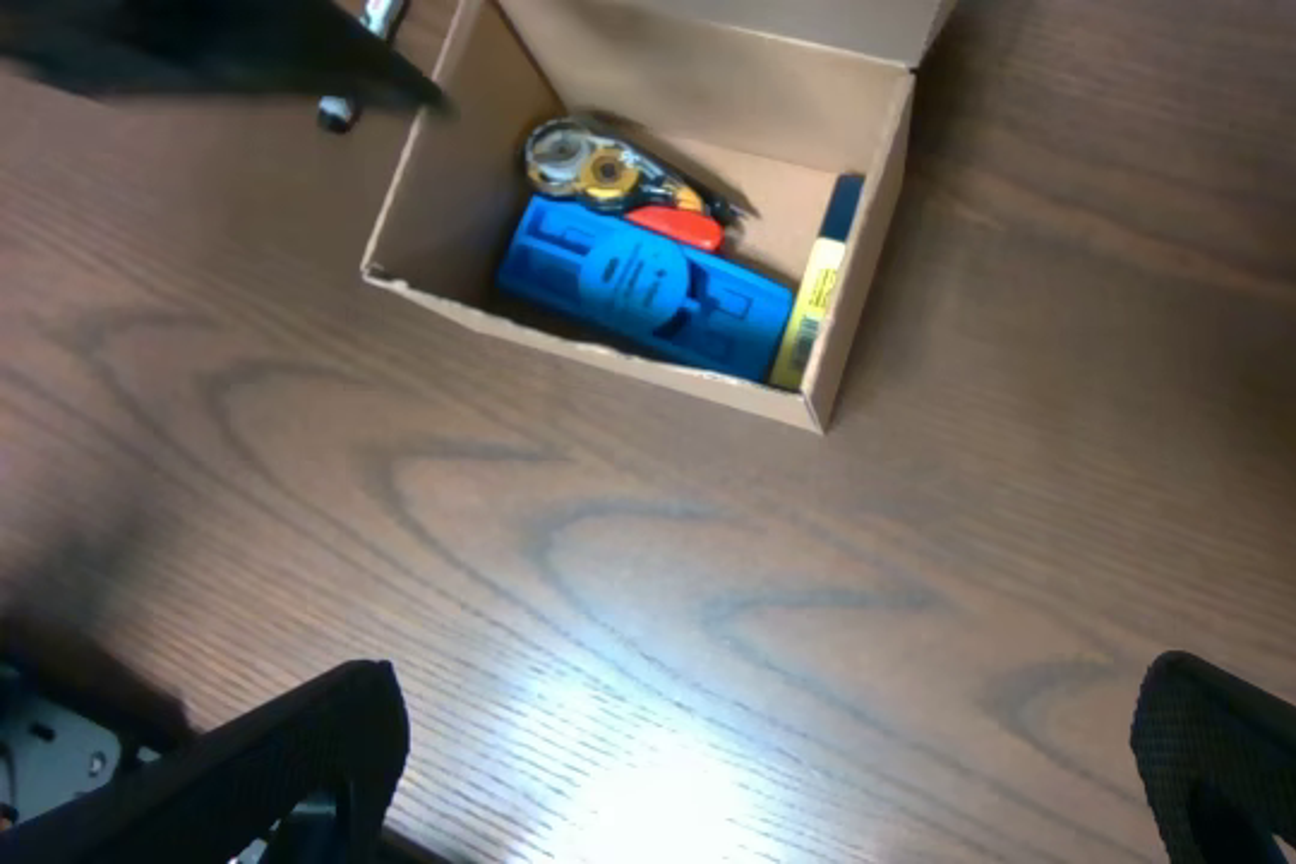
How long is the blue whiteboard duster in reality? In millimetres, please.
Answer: about 142 mm
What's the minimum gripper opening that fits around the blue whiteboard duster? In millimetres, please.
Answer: about 51 mm
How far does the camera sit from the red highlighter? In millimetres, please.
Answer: about 378 mm
